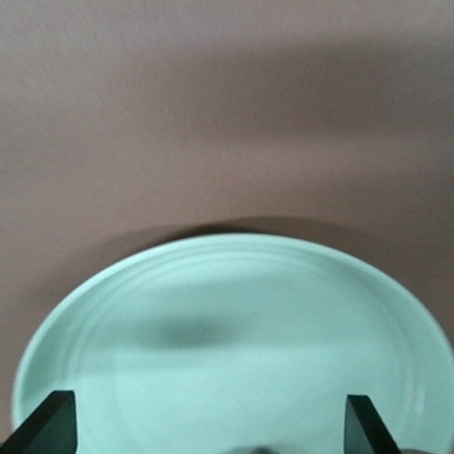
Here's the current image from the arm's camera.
[request] Camera-to-pale mint-green plate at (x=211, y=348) range? [m] Leave out the unit.
[reply] 0.213
[request] From the jaws, how far left or right is the pale mint-green plate? [m] Leave out the unit. Use signs: + is right.
[reply] -0.003
[request] Given the wrist camera frame, should the end effector be moved up or down to point directly at the pale mint-green plate?
[reply] up
